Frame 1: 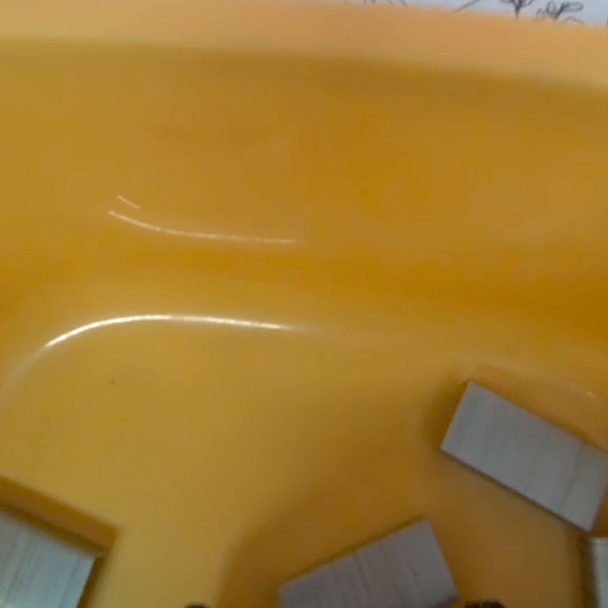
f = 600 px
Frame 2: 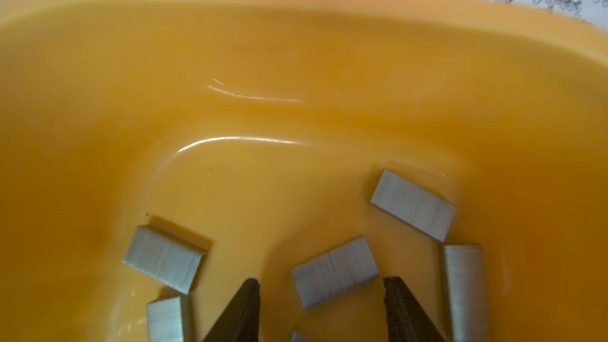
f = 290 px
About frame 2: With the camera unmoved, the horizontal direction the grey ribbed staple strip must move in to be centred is left.
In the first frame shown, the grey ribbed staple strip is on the right.
